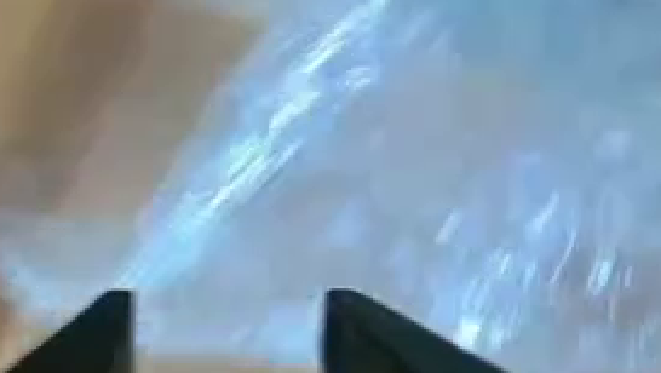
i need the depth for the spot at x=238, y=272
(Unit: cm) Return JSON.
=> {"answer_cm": 25.0}
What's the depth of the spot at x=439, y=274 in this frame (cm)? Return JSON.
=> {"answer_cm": 25.8}
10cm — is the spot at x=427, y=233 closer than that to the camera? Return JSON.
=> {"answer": false}
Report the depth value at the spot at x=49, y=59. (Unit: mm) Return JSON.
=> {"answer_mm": 279}
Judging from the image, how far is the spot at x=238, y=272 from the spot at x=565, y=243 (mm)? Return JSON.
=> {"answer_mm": 104}
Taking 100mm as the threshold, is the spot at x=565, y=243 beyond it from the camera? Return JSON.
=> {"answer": true}
